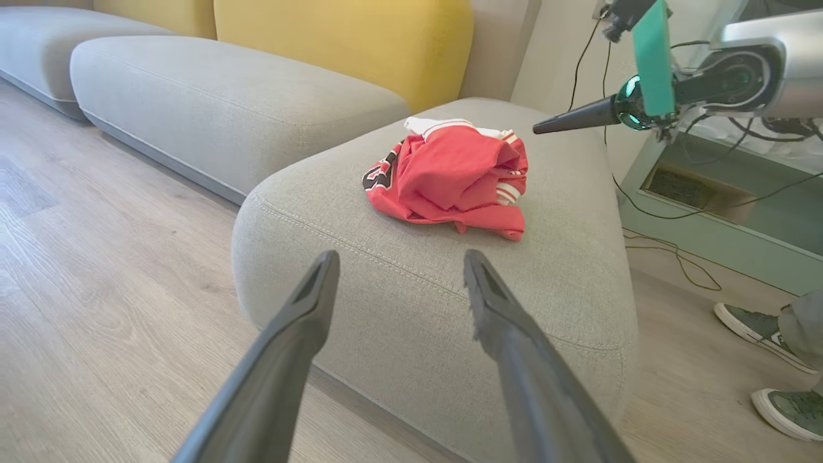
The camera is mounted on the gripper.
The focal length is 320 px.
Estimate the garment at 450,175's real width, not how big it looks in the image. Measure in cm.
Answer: Looks like 11.6 cm.
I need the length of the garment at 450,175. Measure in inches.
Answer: Somewhere around 7.2 in.
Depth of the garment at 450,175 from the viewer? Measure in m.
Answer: I'd say 0.324 m.
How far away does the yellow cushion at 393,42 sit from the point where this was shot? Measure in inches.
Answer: Approximately 40.5 in.
